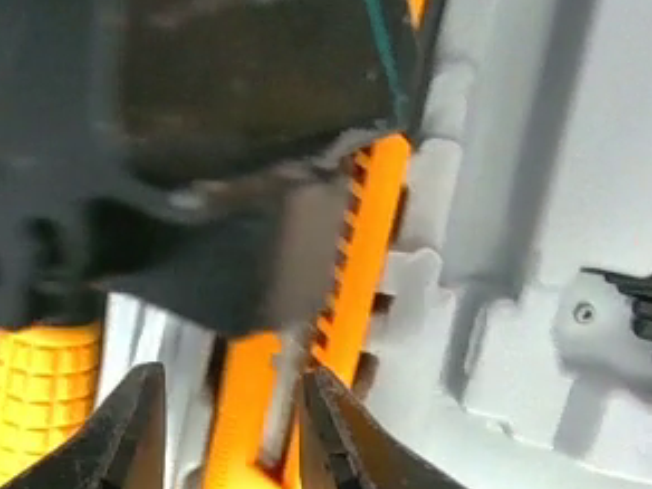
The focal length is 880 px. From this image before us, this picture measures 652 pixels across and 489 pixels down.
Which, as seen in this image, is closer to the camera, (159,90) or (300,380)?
(159,90)

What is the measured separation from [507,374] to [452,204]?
3.3 centimetres

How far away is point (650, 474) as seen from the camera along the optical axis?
6.48 inches

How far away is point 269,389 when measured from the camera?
0.505 feet

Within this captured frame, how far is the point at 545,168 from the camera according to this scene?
6.28 inches

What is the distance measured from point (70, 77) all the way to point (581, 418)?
140 mm

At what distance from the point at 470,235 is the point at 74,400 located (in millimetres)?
78

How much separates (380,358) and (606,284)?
0.043m

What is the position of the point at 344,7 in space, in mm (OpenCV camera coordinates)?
(2, -29, 109)

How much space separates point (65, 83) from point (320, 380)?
0.316 feet

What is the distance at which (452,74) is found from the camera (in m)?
0.160

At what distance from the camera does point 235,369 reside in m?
0.153

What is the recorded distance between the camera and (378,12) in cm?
12.0

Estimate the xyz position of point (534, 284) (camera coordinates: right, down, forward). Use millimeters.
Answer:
(37, 7, 160)

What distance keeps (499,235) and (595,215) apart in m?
0.017

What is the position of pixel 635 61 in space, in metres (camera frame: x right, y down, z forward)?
(0.051, -0.030, 0.153)

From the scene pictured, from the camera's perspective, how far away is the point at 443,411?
17.1 centimetres

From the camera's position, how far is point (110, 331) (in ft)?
0.515

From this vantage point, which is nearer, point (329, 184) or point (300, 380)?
point (329, 184)

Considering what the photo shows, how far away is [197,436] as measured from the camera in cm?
15.6

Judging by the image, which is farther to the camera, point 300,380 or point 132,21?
point 300,380
